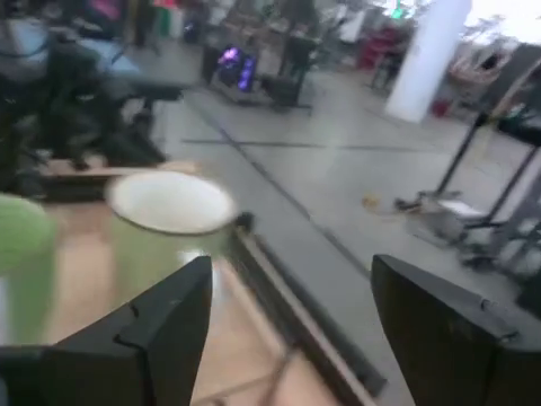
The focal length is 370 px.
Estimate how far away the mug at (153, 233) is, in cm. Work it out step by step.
True size ≈ 9.2 cm
Endpoints: (111, 237), (230, 226)
Size in the image = sqrt((230 - 111)^2 + (237 - 226)^2) = 120 px
Distance = focal length * true size / size in the image = 370 * 9.2 / 120 = 28.4 cm
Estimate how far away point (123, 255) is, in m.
0.28
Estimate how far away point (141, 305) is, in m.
0.07
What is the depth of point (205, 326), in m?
0.10
